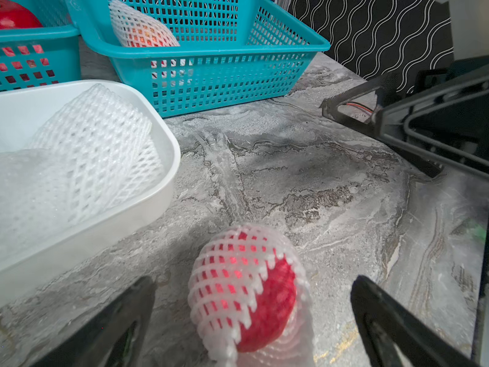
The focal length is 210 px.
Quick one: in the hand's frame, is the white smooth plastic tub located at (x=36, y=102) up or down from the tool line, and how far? 0.055 m up
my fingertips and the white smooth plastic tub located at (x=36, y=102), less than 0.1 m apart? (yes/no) no
